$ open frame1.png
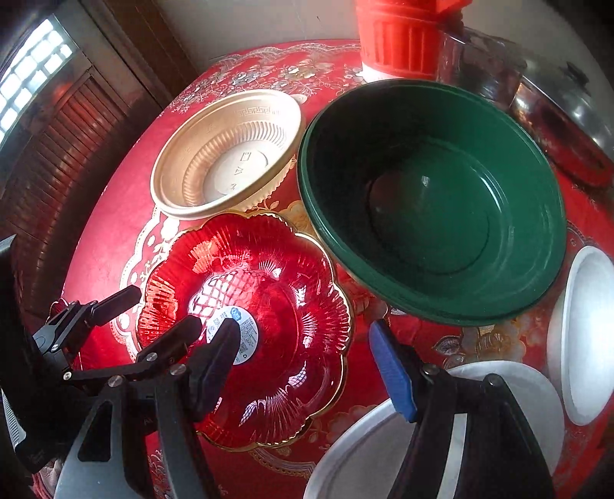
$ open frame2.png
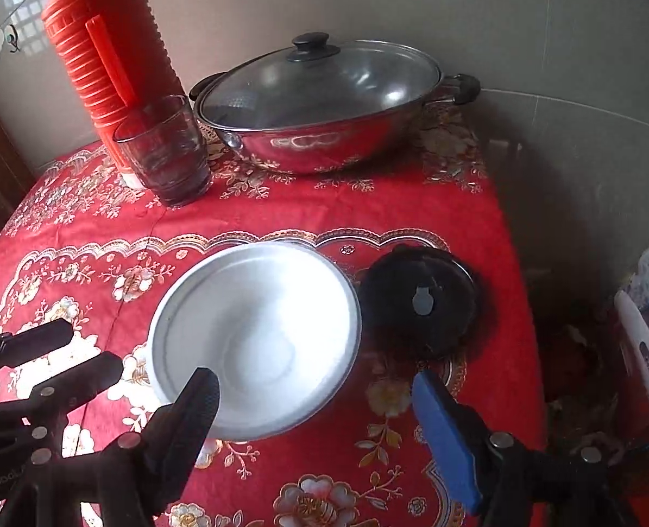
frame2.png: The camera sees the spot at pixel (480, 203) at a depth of 27.9 cm.
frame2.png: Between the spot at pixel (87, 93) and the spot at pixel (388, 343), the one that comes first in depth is the spot at pixel (388, 343).
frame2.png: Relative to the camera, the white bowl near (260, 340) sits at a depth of 22.6 cm.
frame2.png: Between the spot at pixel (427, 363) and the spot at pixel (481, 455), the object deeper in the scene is the spot at pixel (427, 363).
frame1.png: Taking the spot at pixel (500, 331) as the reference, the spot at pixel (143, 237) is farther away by 10.3 cm.
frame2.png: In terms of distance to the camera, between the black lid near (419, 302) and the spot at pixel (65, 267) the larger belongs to the spot at pixel (65, 267).
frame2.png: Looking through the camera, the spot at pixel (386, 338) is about 20.5 cm away.
